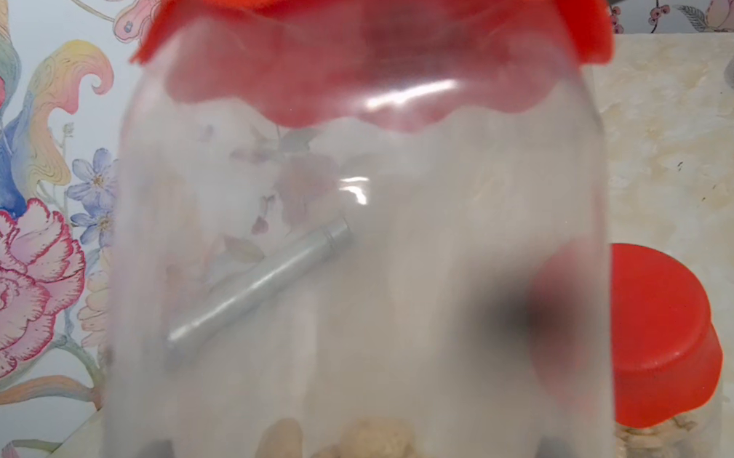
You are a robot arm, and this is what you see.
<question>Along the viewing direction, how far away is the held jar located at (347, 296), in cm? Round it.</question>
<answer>6cm.</answer>
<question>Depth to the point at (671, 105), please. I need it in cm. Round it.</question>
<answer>49cm.</answer>
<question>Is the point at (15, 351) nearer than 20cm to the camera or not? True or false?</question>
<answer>False.</answer>
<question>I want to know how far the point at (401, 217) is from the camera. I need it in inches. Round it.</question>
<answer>3in.</answer>
